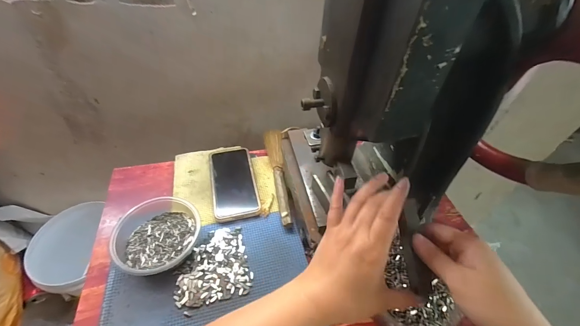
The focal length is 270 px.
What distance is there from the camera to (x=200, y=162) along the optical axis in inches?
20.47

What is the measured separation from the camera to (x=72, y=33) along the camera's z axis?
53.6 cm

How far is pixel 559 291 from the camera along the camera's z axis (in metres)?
1.090

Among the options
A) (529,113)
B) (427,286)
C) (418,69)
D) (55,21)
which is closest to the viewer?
(418,69)

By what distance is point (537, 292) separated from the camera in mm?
1127

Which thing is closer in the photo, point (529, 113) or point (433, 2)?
point (433, 2)

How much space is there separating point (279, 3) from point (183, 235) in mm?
432

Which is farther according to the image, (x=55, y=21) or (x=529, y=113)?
(x=529, y=113)

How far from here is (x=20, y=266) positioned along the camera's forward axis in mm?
769

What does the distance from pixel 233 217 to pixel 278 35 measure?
35.8 cm

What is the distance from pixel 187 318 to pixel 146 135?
552 mm

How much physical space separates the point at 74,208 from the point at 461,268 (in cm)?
107.4

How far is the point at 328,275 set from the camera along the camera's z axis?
265mm

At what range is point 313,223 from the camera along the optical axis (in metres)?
0.366

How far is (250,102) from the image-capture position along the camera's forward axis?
65.5 cm

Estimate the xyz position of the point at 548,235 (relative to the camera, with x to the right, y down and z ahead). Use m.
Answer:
(1.307, 0.368, 1.363)

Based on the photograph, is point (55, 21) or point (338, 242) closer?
point (338, 242)

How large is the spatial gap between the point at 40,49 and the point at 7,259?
2.002ft

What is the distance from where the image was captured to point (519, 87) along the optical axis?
51.6cm

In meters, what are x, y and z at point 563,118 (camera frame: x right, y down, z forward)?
(0.582, -0.094, 0.573)

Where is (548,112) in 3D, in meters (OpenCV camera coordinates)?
(0.554, -0.109, 0.577)

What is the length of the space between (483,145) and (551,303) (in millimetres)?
1194

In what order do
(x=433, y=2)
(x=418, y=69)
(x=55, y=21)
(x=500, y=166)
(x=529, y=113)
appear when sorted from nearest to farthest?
(x=433, y=2)
(x=418, y=69)
(x=500, y=166)
(x=55, y=21)
(x=529, y=113)
